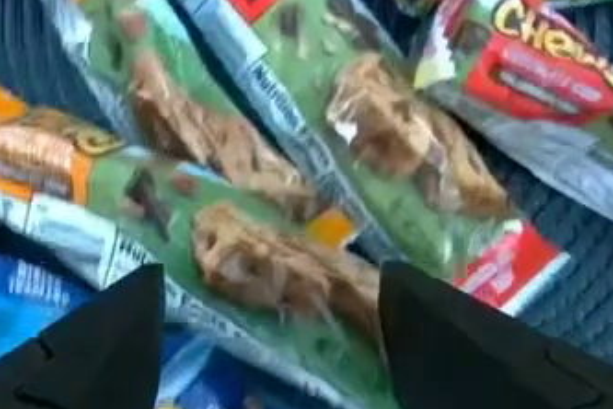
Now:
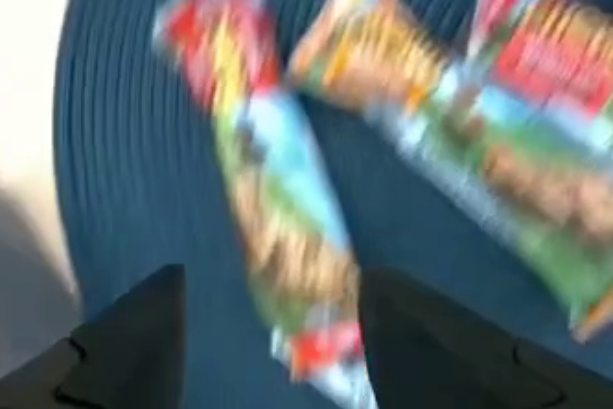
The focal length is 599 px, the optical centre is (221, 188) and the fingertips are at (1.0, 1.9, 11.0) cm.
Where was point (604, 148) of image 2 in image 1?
[257, 66]
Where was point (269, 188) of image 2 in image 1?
out of view
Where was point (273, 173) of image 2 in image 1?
out of view
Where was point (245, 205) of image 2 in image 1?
out of view
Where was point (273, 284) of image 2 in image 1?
out of view
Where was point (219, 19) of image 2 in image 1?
out of view
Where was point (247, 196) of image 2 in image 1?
out of view
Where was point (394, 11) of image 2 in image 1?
out of view
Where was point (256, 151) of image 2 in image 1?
out of view
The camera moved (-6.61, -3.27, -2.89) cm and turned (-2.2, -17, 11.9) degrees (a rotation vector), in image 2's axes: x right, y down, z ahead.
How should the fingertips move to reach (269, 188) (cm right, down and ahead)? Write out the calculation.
Same point in image 1: out of view, so can't triangulate
Depth by eye ≈ 18.1 cm
Right of the camera = (x − centre x) × depth ÷ focal length = (269 − 221) × 18.1 ÷ 599 = 1.5 cm
Down from the camera = (y − centre y) × depth ÷ focal length = (188 − 188) × 18.1 ÷ 599 = 0.0 cm
From the fingertips = (right, down, depth) − fingertips = (1.5, 0.0, 18.1) − (1.0, 1.9, 11.0) = (0.5, -1.9, 7.1) cm
Between the fingers? no
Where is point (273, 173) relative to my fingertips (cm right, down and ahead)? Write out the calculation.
Same point in image 1: out of view, so can't triangulate
Depth by eye ≈ 18.2 cm
Right of the camera = (x − centre x) × depth ÷ focal length = (273 − 221) × 18.2 ÷ 599 = 1.6 cm
Down from the camera = (y − centre y) × depth ÷ focal length = (173 − 188) × 18.2 ÷ 599 = -0.5 cm
From the fingertips = (right, down, depth) − fingertips = (1.6, -0.5, 18.2) − (1.0, 1.9, 11.0) = (0.6, -2.4, 7.2) cm
Between the fingers? no
